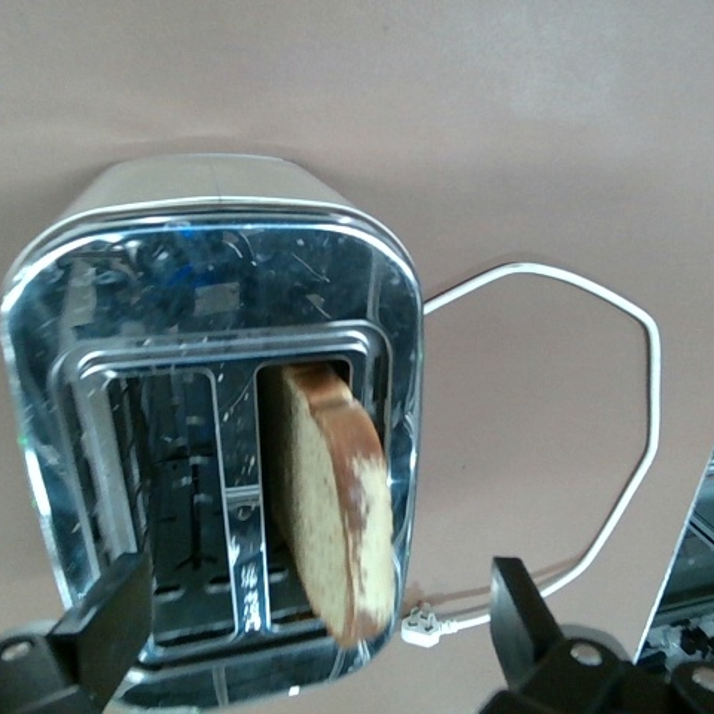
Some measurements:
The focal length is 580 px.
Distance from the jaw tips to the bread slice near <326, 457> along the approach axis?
roughly 4.2cm
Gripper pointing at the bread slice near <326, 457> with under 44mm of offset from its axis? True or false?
true
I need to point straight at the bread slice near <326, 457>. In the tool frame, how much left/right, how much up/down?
left by 0.3cm / up by 2.0cm
